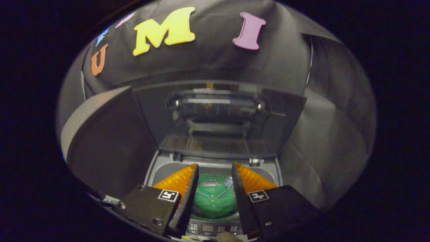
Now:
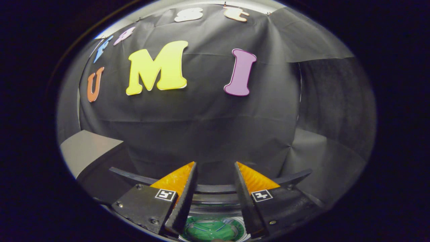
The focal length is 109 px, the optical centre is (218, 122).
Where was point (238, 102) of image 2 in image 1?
[248, 55]
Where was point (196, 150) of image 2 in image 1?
hidden
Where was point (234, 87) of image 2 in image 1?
[243, 41]
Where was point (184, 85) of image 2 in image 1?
[193, 38]
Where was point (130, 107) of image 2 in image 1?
[137, 66]
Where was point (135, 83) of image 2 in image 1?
[142, 44]
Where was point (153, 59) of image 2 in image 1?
[160, 23]
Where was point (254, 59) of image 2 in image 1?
[264, 23]
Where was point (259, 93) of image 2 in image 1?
[269, 51]
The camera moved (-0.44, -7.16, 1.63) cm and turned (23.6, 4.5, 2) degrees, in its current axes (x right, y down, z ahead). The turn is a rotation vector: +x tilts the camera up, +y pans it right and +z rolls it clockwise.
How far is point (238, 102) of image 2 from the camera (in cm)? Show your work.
Same point in image 1: (248, 55)
Lens distortion: too large to triangulate
Depth by eye ~ 55.2 cm
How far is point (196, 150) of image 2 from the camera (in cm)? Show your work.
Same point in image 1: hidden, so can't triangulate
Depth by eye ~ 60.6 cm
